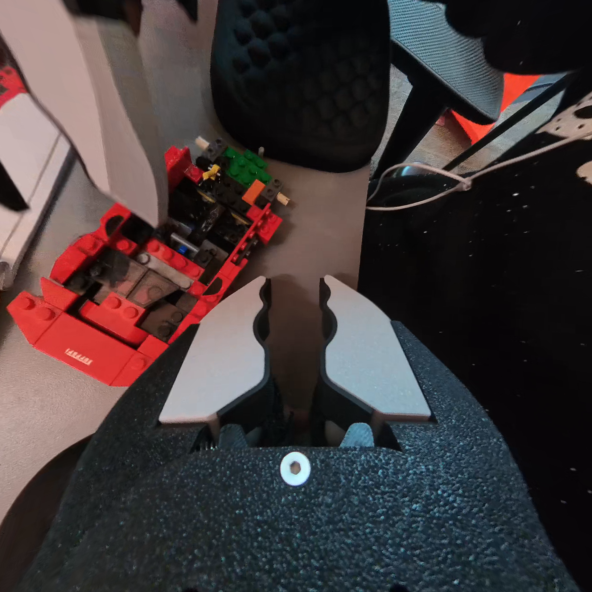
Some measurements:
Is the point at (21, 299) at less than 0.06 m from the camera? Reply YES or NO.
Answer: NO.
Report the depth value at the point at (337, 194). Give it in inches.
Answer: 7.1 in.
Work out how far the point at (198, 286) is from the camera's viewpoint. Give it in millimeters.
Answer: 123 mm.
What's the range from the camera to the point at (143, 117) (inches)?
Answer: 2.8 in.
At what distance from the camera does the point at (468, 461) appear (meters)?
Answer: 0.054 m.
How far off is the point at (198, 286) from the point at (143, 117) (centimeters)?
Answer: 7.0 cm.
